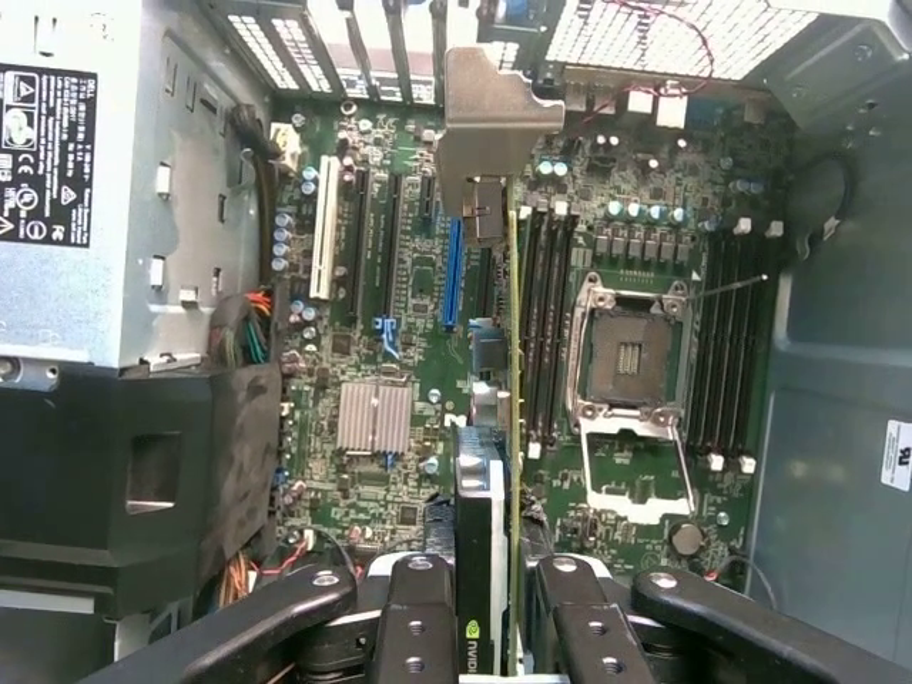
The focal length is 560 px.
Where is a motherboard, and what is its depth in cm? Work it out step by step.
Position in the image: (650, 224)
Opposite edges: (290, 318), (766, 341)
Size in pixels = √((766 - 290)² + (341 - 318)²) = 477 px
Actual size ≈ 30.2 cm
Distance from the camera = focal length × actual size / size in pixels = 560 × 30.2 / 477 = 35.5 cm
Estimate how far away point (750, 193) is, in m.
0.352
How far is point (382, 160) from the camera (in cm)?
35.1
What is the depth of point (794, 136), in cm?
34.4
